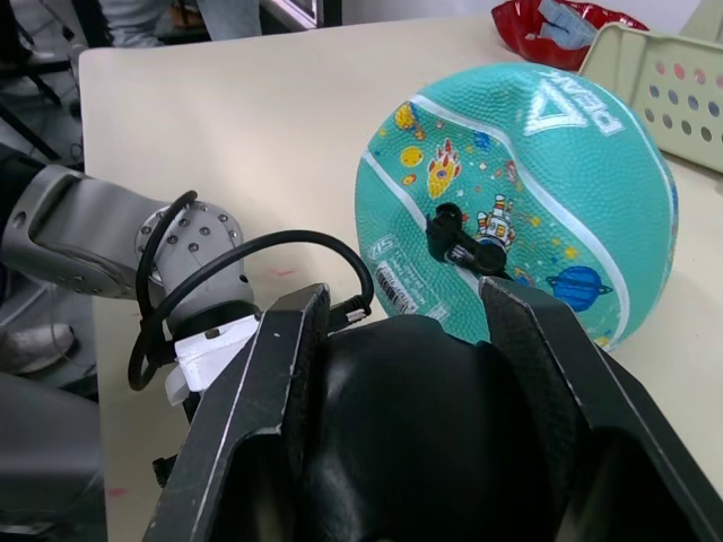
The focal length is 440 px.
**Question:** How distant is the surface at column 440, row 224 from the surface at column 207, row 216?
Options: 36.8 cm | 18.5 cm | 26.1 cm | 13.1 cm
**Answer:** 13.1 cm

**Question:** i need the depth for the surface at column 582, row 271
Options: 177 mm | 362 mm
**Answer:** 177 mm

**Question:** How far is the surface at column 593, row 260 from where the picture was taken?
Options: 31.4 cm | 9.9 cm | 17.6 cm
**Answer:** 17.6 cm

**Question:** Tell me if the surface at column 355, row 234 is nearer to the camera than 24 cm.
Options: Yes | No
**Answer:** No

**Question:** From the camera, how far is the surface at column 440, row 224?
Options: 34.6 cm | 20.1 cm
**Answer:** 20.1 cm

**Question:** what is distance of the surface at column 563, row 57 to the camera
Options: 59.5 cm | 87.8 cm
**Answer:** 59.5 cm

